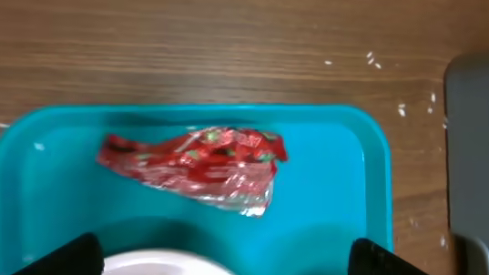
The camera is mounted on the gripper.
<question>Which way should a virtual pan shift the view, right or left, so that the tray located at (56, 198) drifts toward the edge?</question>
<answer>right</answer>
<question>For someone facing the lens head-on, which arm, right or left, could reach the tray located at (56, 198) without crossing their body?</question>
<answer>right</answer>
